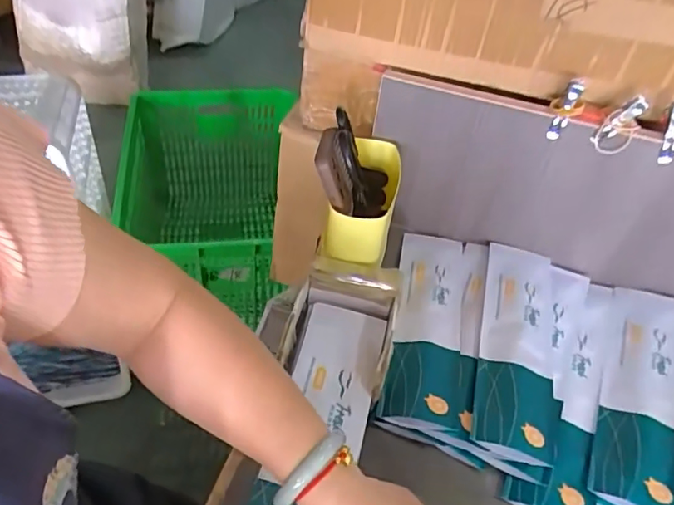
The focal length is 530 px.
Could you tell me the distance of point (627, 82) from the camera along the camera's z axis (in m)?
0.55

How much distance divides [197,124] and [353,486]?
1.10 metres

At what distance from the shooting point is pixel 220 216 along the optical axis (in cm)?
144.5

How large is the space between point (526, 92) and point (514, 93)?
1.3 cm

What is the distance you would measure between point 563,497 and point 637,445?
8.8 cm

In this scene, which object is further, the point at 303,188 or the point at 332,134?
the point at 303,188

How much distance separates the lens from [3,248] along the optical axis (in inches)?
9.01

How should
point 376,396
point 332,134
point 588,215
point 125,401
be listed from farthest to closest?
point 125,401 → point 588,215 → point 332,134 → point 376,396

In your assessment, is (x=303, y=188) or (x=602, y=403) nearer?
(x=602, y=403)

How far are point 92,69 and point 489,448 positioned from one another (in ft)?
5.24

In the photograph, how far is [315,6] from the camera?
0.60 meters

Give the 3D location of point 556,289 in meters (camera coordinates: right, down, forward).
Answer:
(0.250, 0.042, 0.618)

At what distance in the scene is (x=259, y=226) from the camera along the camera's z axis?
1430 millimetres

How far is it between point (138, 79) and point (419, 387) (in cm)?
146.2

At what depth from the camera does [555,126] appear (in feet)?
1.81

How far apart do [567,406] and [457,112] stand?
31.4 centimetres

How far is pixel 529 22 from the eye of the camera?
60.5 cm

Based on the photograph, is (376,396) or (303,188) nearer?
(376,396)

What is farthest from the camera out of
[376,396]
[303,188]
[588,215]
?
[303,188]

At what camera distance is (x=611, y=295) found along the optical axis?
0.64 metres

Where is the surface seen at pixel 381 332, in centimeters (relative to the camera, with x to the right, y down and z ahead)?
(4.3, 7.9, 52.6)

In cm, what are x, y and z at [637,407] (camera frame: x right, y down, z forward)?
(28.2, 14.6, 51.2)

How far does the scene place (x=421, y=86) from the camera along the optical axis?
568mm
